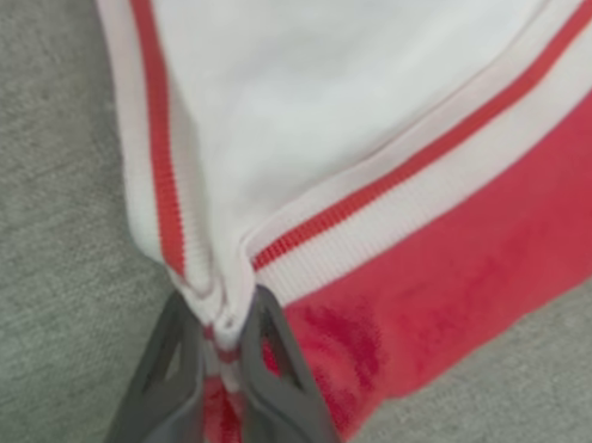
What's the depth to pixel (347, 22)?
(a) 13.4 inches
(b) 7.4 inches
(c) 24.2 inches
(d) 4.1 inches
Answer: d
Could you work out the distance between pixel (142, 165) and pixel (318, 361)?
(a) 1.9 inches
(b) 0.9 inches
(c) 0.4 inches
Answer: a
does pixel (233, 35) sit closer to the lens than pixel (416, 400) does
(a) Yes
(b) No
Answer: a
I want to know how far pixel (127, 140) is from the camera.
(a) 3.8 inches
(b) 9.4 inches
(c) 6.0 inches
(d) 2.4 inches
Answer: a
